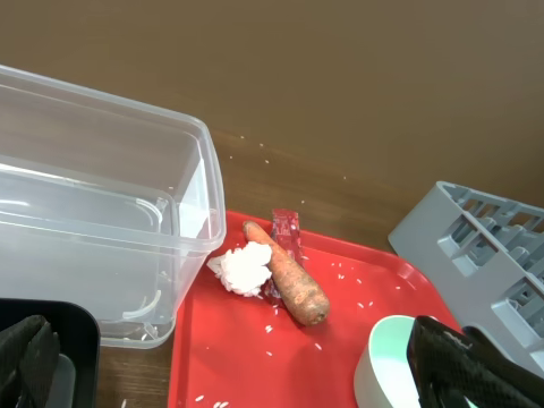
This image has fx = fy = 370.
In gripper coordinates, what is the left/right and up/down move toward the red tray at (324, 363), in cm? 7.7 centimeters to the right, then 18.0 centimeters down
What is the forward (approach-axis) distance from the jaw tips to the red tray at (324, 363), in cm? 14.5 centimeters
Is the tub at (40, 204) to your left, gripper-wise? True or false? True
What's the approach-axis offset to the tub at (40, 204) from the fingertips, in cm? 23.6 centimeters
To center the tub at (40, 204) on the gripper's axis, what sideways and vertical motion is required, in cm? 17.9 centimeters to the left, then 7.8 centimeters down
